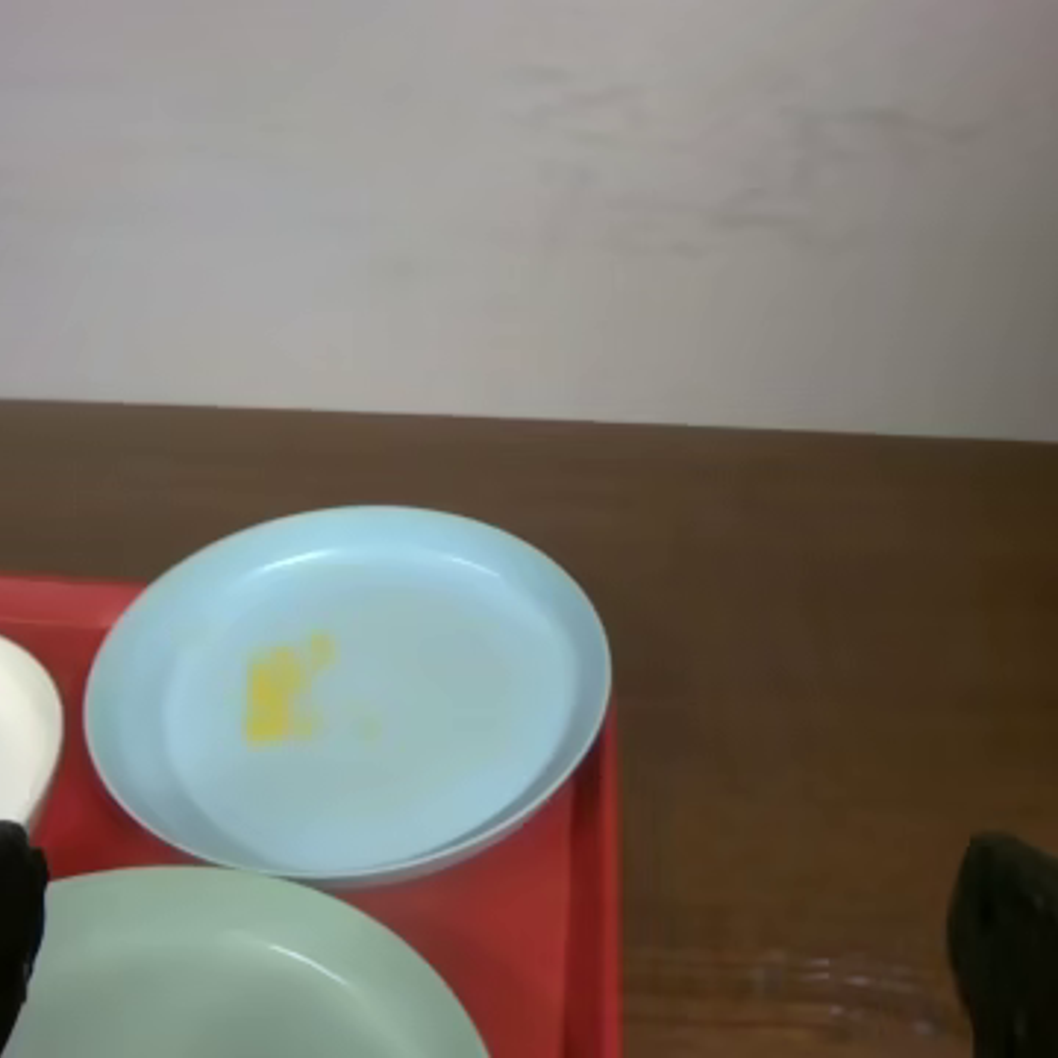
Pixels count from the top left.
How broad is the blue plate?
(A) 2.8 in
(B) 1.7 in
(C) 4.5 in
(D) 7.2 in
D
How far off is the blue plate at pixel <354, 674> from the red tray at pixel <509, 921>?
(A) 4.6 in
(B) 9.2 in
(C) 2.4 in
(D) 18.1 in
A
Farther one, the red tray or the blue plate?
(A) the red tray
(B) the blue plate
B
